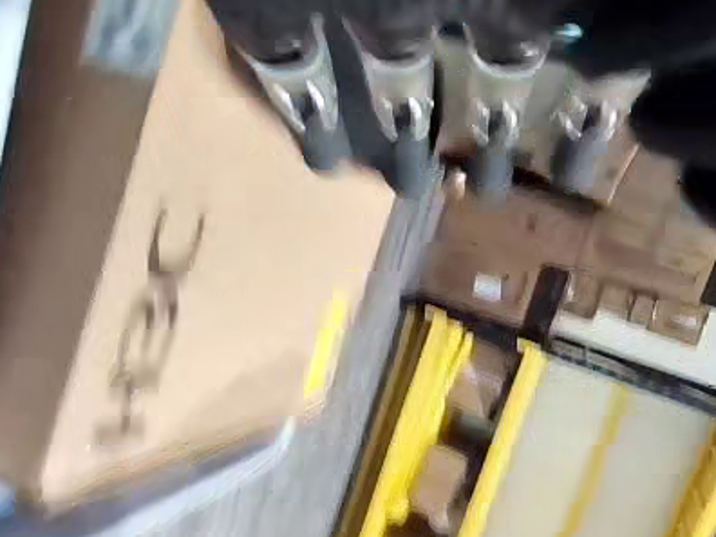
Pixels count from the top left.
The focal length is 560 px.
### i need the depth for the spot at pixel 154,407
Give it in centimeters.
35.4

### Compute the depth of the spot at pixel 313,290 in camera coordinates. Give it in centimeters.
48.0

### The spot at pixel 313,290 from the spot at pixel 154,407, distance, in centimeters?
16.6

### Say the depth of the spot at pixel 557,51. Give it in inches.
2.9

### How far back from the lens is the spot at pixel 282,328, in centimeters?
45.2

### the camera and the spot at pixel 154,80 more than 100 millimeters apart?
Yep.

